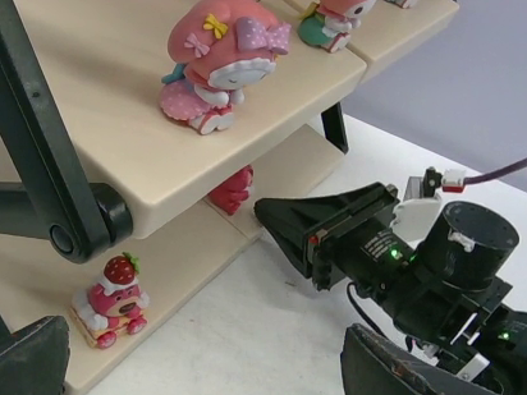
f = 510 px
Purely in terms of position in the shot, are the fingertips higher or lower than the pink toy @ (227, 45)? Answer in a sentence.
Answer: The fingertips are lower in the shot.
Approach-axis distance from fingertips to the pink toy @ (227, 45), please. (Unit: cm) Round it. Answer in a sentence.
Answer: To be level with the pink toy @ (227, 45), the gripper must still advance 9 centimeters.
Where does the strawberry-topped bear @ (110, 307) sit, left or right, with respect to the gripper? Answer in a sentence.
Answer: To center on the strawberry-topped bear @ (110, 307), the arm must translate left.
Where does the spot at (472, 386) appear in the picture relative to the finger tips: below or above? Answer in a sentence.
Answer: The spot at (472, 386) appears below the finger tips in the picture.
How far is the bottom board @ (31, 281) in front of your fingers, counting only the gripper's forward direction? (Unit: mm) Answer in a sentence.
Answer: The forward distance from the fingertips along the gripper's axis to the bottom board @ (31, 281) is 154 millimeters.
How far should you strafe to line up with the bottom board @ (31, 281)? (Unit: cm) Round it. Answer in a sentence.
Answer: In the left-right direction, the bottom board @ (31, 281) is displaced from the claw by 14 centimeters to the left.
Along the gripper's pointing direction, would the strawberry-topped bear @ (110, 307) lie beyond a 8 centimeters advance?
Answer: Yes.
